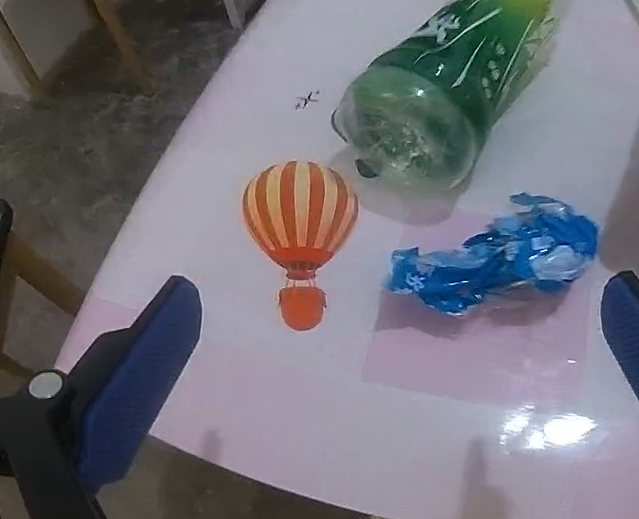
Does the spot at column 483, row 348 lie farther from the camera than the spot at column 570, row 473? Yes or no?
Yes.

the camera and the spot at column 396, row 16 more than 20cm apart? Yes or no?
Yes.

what is distance between the spot at column 591, row 275 and the spot at column 396, row 16
Use cm.
24.0cm.

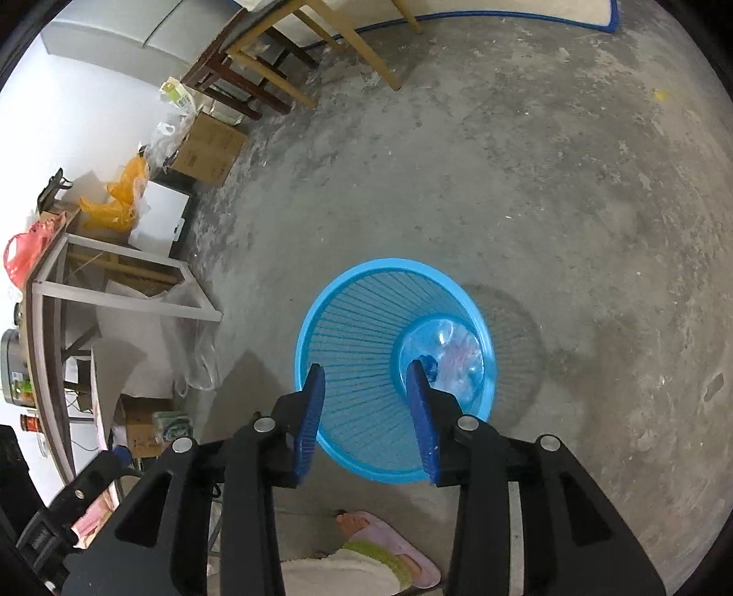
Does the spot at column 267, row 99 lie farther from the camera than the spot at column 412, row 220? Yes or no?
Yes.

the camera and the spot at column 386, row 138 more than 140cm apart? Yes or no?
No.

what is distance between the spot at column 386, row 138 and the spot at column 412, row 220
Use cm.
25.0cm.

